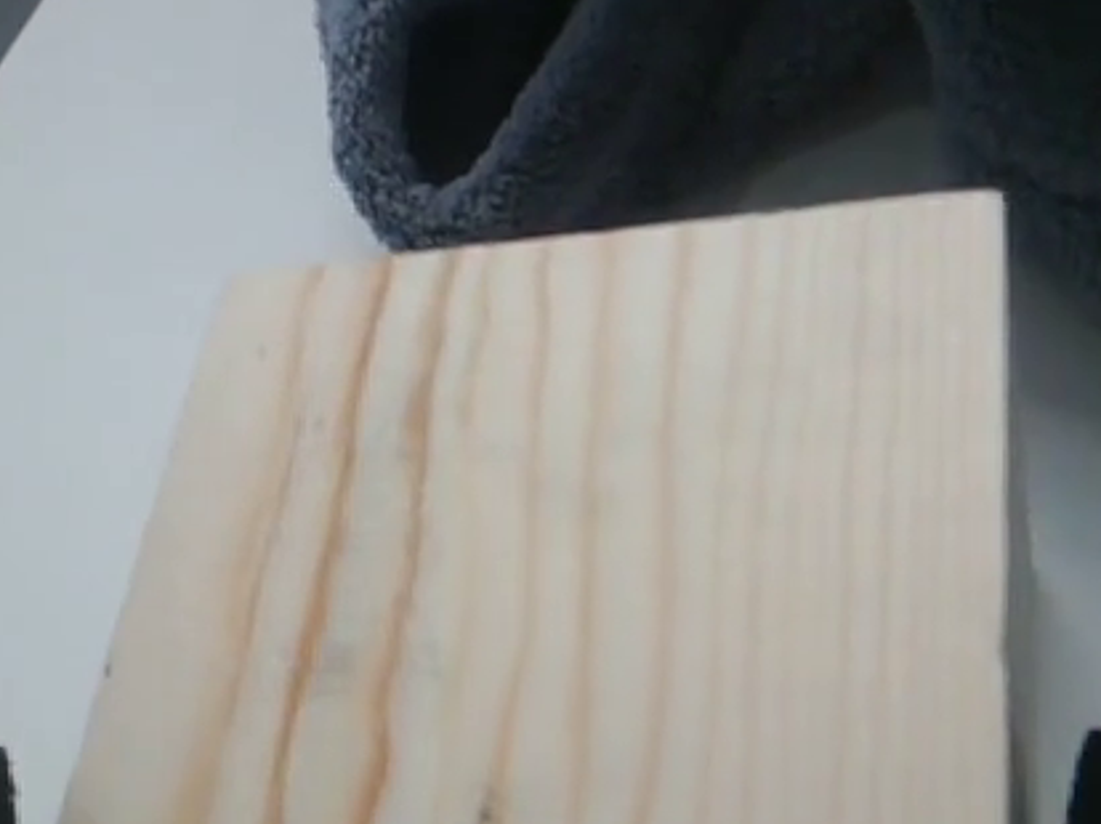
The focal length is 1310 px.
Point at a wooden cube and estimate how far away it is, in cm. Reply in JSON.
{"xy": [538, 820], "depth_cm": 9.8}
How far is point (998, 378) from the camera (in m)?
0.101
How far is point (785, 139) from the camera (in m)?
0.222
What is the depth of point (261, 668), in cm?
11.3
